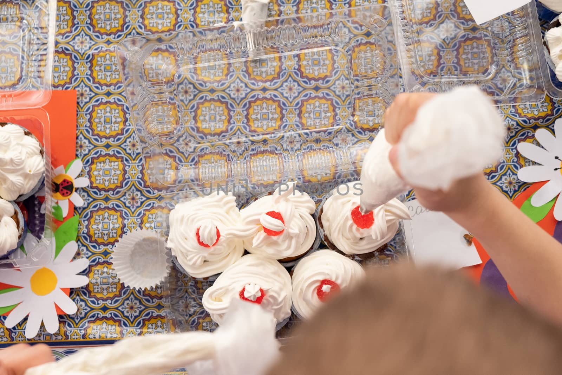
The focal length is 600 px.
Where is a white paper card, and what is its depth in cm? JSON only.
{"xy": [438, 239], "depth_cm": 53.7}
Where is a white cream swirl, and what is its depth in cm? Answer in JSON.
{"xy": [254, 279], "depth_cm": 49.4}
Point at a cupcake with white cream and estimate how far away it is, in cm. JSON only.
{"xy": [358, 224], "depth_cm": 49.2}
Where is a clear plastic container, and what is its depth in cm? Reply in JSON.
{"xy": [259, 112], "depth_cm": 57.6}
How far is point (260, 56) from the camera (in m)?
0.57
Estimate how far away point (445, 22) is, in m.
0.57
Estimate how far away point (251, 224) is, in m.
0.50
